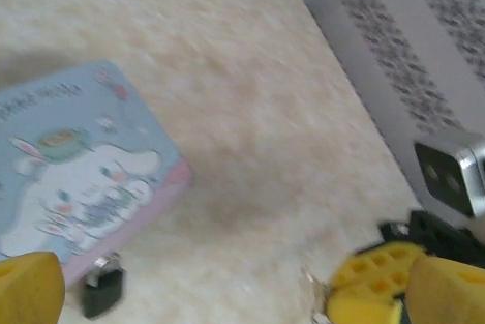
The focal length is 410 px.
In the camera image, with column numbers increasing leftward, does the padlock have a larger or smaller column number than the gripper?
larger
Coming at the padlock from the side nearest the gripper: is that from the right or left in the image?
right
